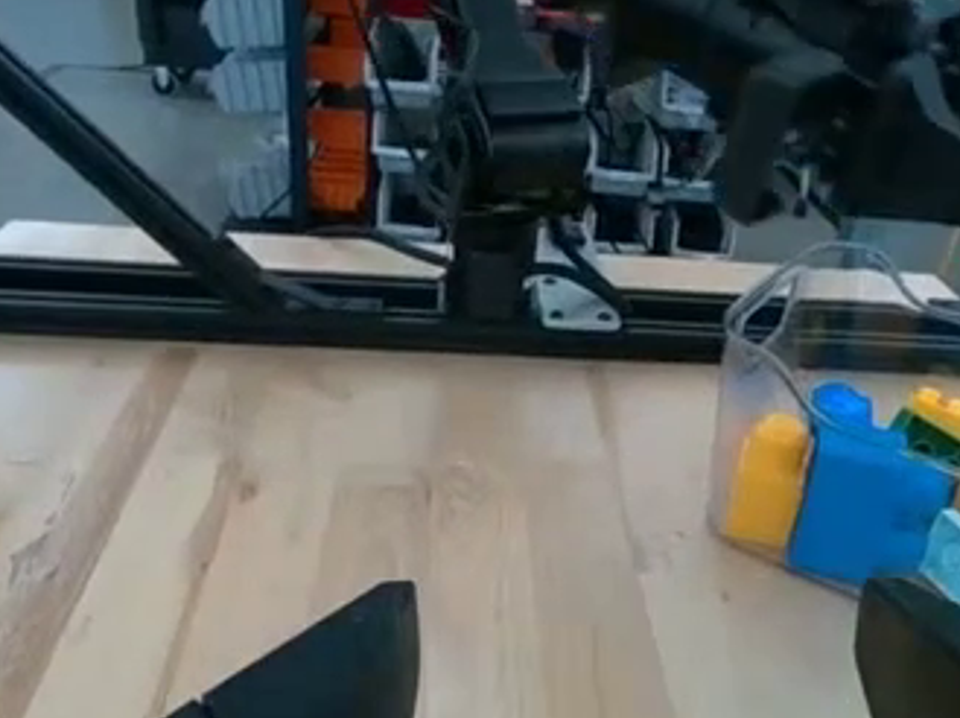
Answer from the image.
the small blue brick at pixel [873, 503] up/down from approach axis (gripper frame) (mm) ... 107 down
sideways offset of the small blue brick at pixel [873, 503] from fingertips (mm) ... 131 right
